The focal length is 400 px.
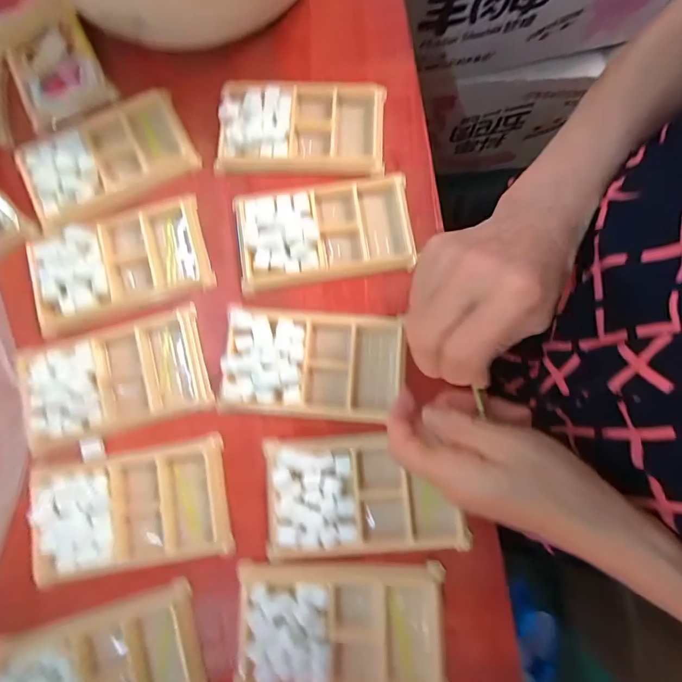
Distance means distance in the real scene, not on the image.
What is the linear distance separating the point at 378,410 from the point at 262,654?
0.172 meters

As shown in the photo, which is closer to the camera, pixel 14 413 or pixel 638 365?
pixel 638 365

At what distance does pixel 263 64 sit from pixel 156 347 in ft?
0.845

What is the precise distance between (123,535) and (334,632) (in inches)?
6.15

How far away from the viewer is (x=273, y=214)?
1.025 feet

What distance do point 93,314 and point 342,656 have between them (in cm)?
29.7

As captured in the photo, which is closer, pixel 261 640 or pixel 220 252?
pixel 261 640

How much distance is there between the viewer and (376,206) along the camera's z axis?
32.6 cm

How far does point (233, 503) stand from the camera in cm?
28.6

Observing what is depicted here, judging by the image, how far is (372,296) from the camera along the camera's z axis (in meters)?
0.312

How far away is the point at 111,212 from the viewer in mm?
320

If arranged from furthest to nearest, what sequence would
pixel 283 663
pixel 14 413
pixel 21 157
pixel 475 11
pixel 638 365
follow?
pixel 475 11, pixel 21 157, pixel 14 413, pixel 283 663, pixel 638 365

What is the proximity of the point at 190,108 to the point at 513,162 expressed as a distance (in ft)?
3.055

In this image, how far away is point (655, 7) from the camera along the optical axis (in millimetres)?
686

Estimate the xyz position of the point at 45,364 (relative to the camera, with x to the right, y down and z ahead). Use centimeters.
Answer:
(-21.4, 1.7, 29.1)

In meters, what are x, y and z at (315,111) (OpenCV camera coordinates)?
(-0.021, -0.191, 0.334)

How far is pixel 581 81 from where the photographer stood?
0.782m

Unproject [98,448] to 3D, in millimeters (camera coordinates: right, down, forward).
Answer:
(-175, 77, 290)

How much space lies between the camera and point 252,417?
0.981ft

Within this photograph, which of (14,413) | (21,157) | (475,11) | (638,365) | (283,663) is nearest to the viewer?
(638,365)

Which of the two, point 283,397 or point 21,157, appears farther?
point 21,157

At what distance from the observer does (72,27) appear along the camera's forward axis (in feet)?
1.104

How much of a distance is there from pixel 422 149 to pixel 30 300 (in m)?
0.332
